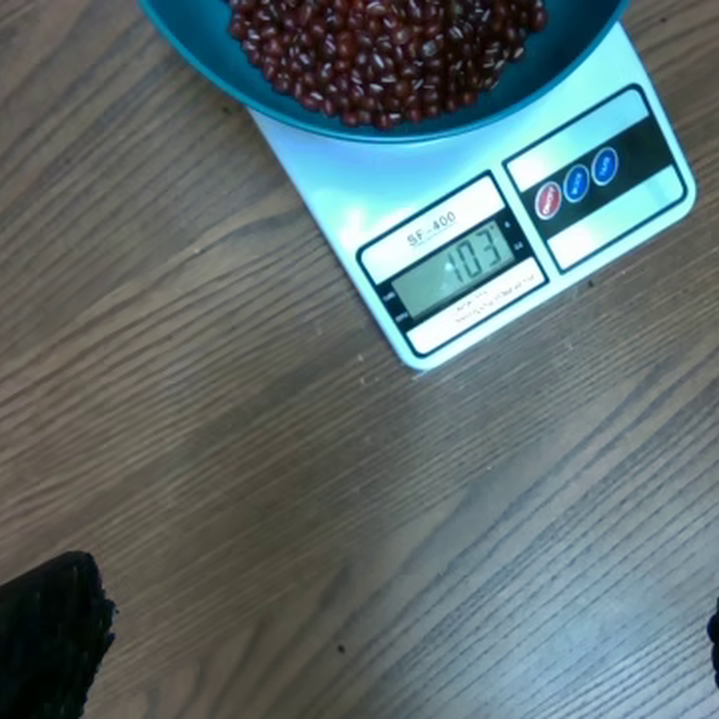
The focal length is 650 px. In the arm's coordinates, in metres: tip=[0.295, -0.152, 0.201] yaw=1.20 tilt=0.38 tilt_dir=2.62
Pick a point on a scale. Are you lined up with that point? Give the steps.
Scale: pixel (484, 224)
Spot straight below the gripper: (395, 397)
Gap right in the picture ≈ 0.037 m
Gap up in the picture ≈ 0.078 m
Picture right, in the arm's axes = (cos(yaw), sin(yaw)) = (cos(1.20), sin(1.20)) = (0.362, 0.932)
Picture up, in the arm's axes = (-sin(yaw), cos(yaw)) = (-0.932, 0.362)
Move = gap right × picture right + gap up × picture up = 0.037 × (0.362, 0.932) + 0.078 × (-0.932, 0.362) = (-0.059, 0.063) m
New position = tip + move = (0.295, -0.152) + (-0.059, 0.063) = (0.236, -0.089) m
Distance to move = √((-0.059)² + 0.063²) = 0.086 m
Lined up (within 0.02 m)? 0.086 ≥ 0.02, so no
